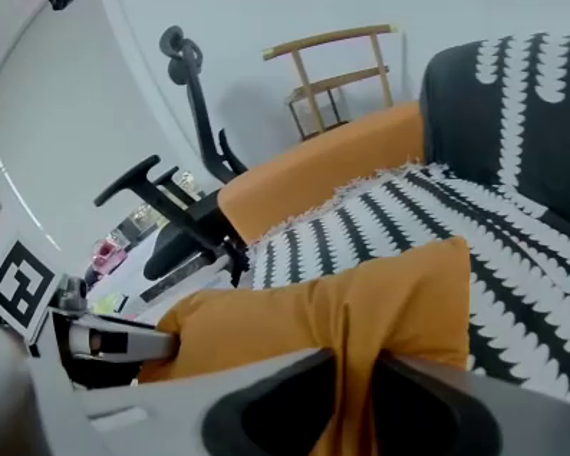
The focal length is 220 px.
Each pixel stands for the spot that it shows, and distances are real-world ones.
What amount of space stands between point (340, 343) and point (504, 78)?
0.45m

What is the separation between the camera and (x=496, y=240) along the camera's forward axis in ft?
0.66

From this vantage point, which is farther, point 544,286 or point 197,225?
point 197,225

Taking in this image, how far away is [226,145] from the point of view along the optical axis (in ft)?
3.13

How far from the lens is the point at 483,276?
7.20 inches

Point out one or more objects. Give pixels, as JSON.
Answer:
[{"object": "pillow", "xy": [352, 418]}]

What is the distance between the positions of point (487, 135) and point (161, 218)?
1731mm

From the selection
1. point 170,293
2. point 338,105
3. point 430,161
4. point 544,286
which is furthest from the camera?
point 170,293

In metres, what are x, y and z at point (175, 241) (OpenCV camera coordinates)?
(-0.389, 0.043, 0.793)

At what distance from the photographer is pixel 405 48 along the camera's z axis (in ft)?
1.66

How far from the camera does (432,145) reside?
430 mm

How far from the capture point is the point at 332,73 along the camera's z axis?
107.5 centimetres

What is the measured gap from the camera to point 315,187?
517mm

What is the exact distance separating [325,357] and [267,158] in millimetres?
1324

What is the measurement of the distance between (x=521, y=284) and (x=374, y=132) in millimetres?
433

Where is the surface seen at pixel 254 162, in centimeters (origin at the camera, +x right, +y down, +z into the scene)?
(-18.7, -38.6, 133.8)

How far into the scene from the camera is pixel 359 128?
0.47 metres

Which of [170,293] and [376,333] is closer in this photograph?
[376,333]
